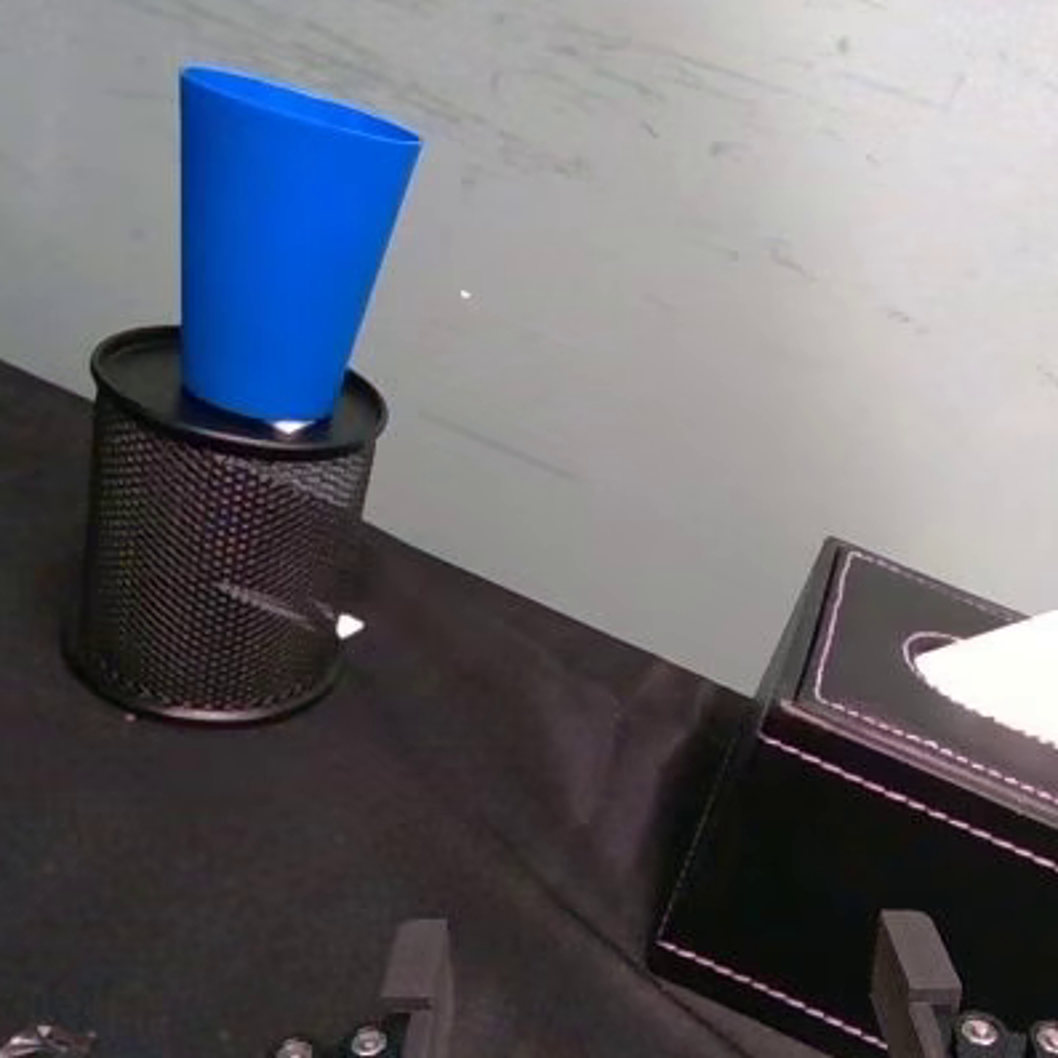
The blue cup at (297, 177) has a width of 5.0 cm.
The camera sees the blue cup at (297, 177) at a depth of 25.6 cm.
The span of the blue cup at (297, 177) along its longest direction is 9.4 cm.
